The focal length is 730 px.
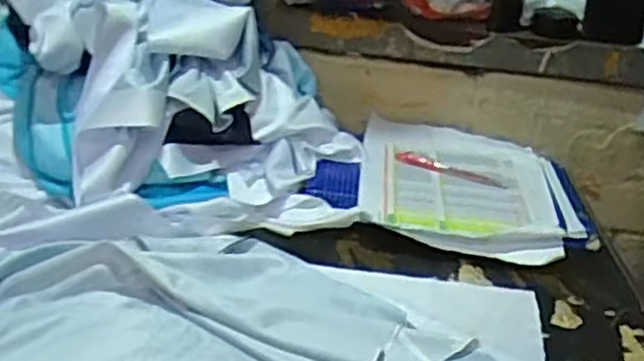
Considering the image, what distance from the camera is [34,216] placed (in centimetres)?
68.9

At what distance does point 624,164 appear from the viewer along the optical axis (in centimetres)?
99.6

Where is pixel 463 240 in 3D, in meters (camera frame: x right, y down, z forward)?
(0.145, 0.062, 0.752)

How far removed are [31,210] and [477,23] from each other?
23.38 inches

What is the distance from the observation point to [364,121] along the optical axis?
38.95 inches

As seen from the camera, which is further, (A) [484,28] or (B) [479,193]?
(A) [484,28]

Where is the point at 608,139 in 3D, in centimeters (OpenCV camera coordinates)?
(38.3, -5.4, 98.1)

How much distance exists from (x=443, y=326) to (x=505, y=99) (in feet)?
1.41

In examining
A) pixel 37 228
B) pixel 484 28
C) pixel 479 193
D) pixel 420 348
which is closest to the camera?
pixel 420 348

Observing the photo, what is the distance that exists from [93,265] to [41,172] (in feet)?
0.61

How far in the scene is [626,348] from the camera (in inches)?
25.19

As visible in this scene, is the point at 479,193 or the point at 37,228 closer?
the point at 37,228

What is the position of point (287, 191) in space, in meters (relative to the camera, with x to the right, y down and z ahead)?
(-0.037, 0.013, 0.791)

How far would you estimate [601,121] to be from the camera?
96.8 cm

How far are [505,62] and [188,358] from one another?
1.903ft

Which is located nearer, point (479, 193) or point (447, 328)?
point (447, 328)

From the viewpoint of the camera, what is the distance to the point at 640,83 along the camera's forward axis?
3.103 ft

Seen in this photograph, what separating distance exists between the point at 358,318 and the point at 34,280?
278mm

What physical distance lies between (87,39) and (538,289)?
51.7 cm

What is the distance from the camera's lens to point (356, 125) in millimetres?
988

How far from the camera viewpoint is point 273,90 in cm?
85.8

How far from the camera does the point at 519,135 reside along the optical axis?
3.263 feet

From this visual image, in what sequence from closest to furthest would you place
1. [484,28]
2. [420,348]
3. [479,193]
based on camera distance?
1. [420,348]
2. [479,193]
3. [484,28]
